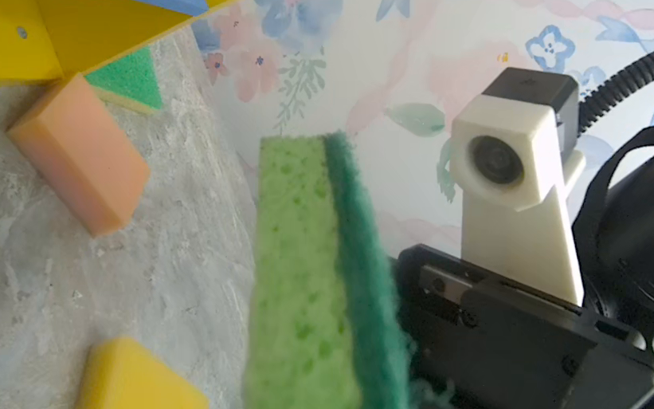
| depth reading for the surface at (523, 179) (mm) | 183 |
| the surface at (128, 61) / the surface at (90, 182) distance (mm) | 160 |
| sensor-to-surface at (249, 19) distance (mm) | 806 |
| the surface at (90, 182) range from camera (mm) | 404 |
